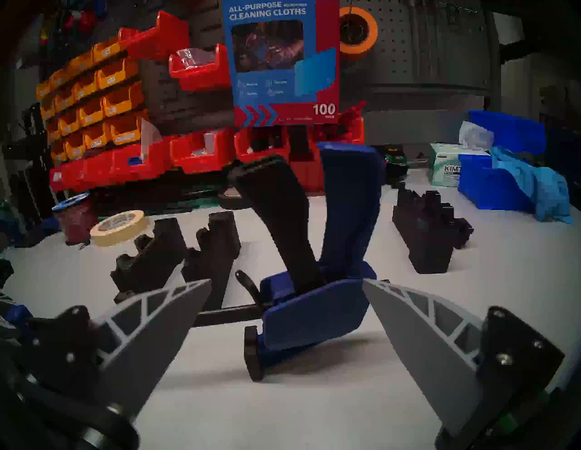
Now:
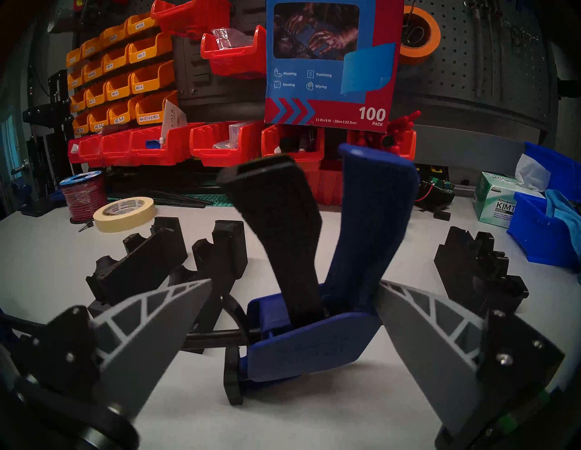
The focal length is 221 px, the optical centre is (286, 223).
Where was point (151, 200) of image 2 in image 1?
[141, 212]
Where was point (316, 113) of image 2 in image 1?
[278, 114]
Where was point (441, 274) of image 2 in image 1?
[399, 229]
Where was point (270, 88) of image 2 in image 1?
[236, 98]
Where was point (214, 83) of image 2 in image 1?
[182, 98]
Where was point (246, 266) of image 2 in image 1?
[240, 249]
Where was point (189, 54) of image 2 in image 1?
[155, 74]
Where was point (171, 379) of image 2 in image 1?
[198, 336]
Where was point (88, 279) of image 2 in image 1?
[112, 273]
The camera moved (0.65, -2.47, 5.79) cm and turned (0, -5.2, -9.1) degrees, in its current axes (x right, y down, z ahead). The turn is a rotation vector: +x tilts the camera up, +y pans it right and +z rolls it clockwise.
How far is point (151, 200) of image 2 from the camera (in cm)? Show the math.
In image 1: (141, 212)
Lens distortion: too large to triangulate
Depth by eye: about 42.5 cm
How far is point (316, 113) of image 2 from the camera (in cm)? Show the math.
In image 1: (278, 114)
Lens distortion: small
With the camera's turn undone = (278, 114) rotated by (0, 5.2, 9.1) degrees = (315, 115)
Disparity in y = 115 - 113 = 2 px, too small to triangulate
Depth by eye: about 30.7 cm
